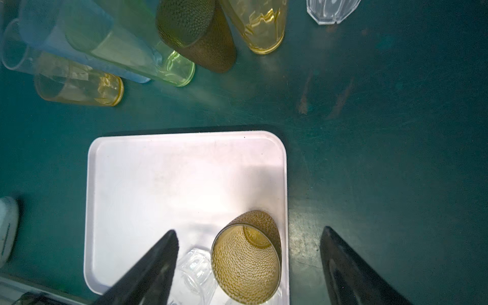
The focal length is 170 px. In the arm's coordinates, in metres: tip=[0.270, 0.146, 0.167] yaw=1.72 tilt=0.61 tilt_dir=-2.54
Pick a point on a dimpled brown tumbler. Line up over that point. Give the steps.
Dimpled brown tumbler: at (246, 247)
Spot straight below the gripper: (275, 186)
Gap right in the image ≈ -0.039 m
Gap up in the image ≈ -0.077 m
Image right, in the arm's axes = (cos(yaw), sin(yaw)) = (cos(1.72), sin(1.72)) = (-0.149, 0.989)
Image up, in the arm's axes = (-sin(yaw), cos(yaw)) = (-0.989, -0.149)
Move = gap right × image right + gap up × image up = -0.039 × (-0.149, 0.989) + (-0.077) × (-0.989, -0.149) = (0.082, -0.027) m
New position = tip + move = (0.270, 0.146) + (0.082, -0.027) = (0.352, 0.119) m
Distance to move = √(0.082² + (-0.027)²) = 0.086 m
Lined up before moving (within 0.02 m)? 0.086 ≥ 0.02, so no
